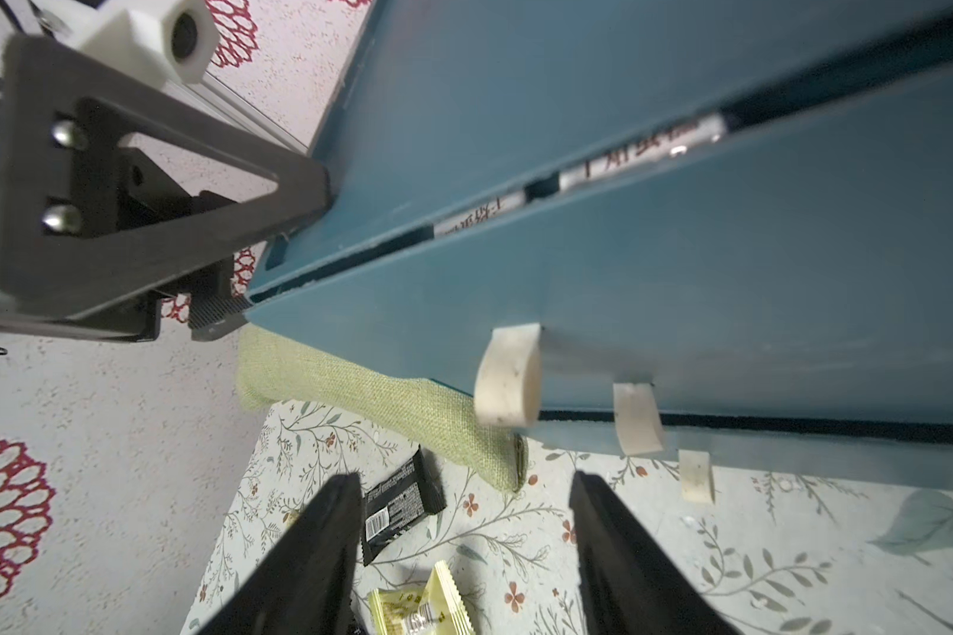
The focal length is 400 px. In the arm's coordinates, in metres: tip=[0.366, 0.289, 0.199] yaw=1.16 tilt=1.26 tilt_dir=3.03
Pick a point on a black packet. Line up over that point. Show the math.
Black packet: pixel (404, 498)
Going straight down, the gripper lands at: (708, 563)
Offset right in the picture ≈ -0.214 m
Offset up in the picture ≈ 0.052 m
Picture right, in the arm's axes = (cos(yaw), sin(yaw)) = (cos(1.16), sin(1.16)) = (0.399, 0.917)
Picture up, in the arm's axes = (-sin(yaw), cos(yaw)) = (-0.917, 0.399)
Move = offset right × picture right + offset up × picture up = -0.214 × (0.399, 0.917) + 0.052 × (-0.917, 0.399) = (-0.133, -0.175) m
New position = tip + move = (0.366, 0.289) + (-0.133, -0.175) = (0.233, 0.114) m
Length of the move = √((-0.133)² + (-0.175)²) = 0.220 m
Already lined up (within 0.02 m)? 0.220 ≥ 0.02, so no
